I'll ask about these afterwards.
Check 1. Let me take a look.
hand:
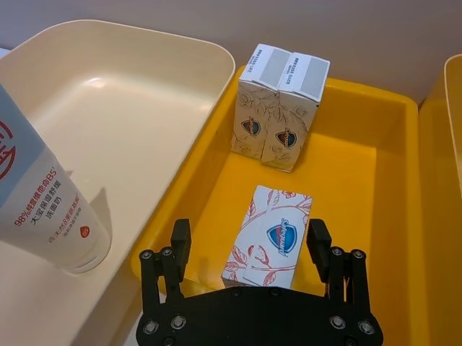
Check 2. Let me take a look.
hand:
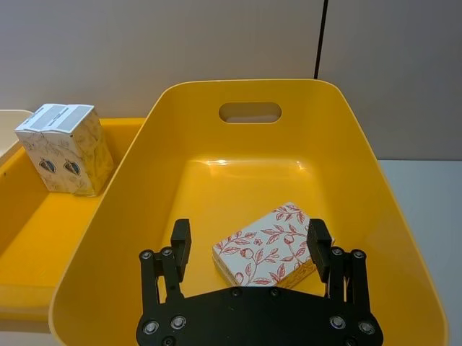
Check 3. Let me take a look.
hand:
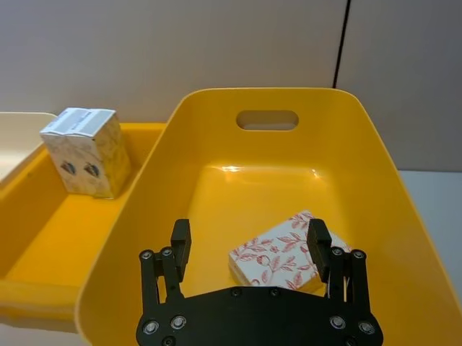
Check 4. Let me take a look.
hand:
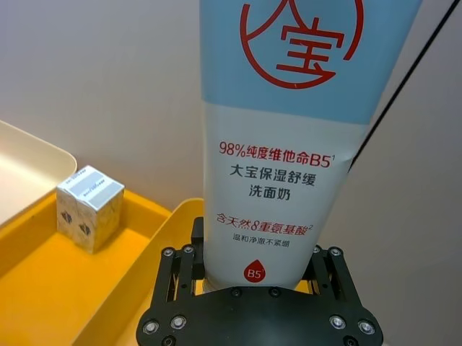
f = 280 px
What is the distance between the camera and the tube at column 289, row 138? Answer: It's about 86 millimeters away.
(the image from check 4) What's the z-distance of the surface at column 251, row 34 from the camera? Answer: About 72 millimeters.
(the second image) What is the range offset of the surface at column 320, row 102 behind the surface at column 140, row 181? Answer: Roughly 76 millimeters farther from the camera.
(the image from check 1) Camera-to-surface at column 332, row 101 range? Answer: Roughly 298 millimeters.
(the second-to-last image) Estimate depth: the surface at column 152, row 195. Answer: I'd say 250 millimeters.
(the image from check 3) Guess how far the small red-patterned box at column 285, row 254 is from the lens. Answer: The camera is 258 millimeters from the small red-patterned box at column 285, row 254.
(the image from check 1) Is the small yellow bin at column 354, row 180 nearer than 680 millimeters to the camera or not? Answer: Yes.
